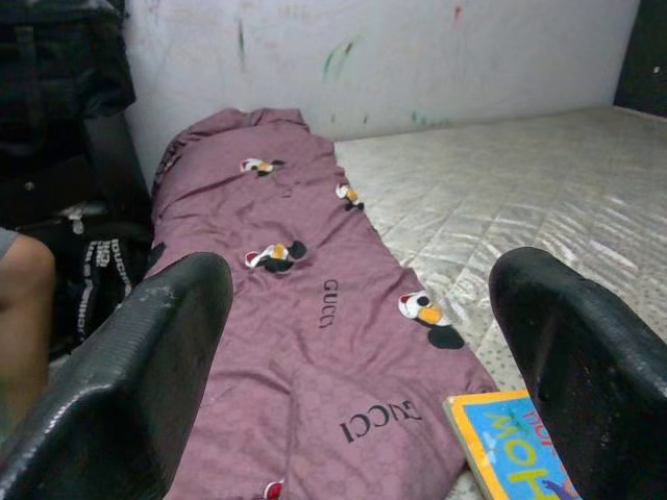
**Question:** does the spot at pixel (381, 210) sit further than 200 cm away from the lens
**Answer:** Nope

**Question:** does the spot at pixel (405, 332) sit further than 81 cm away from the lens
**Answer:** Nope

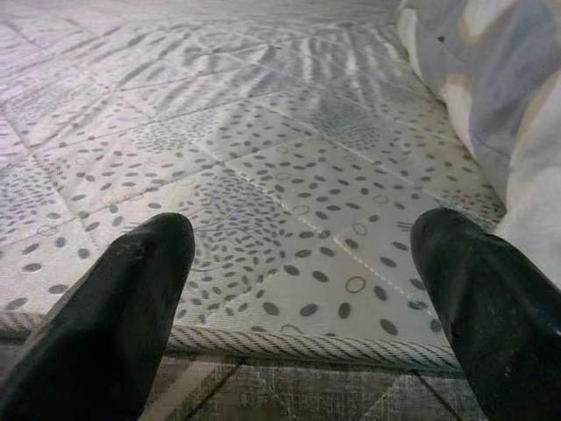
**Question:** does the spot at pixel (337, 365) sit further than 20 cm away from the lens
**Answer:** Nope

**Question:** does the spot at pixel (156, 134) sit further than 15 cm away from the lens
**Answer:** Yep

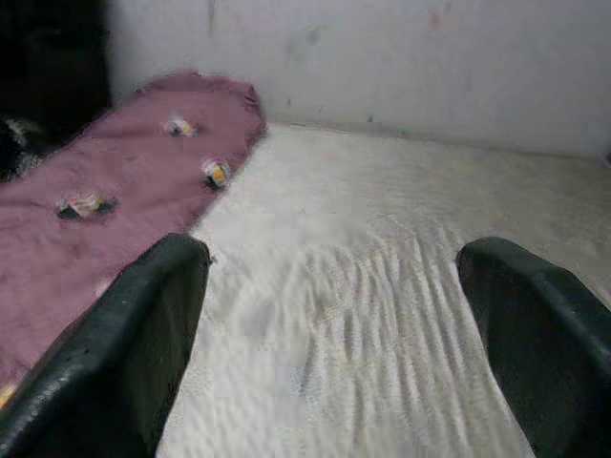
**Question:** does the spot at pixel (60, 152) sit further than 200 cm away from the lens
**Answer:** Nope

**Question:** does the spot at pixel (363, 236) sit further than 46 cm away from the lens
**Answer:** Yep

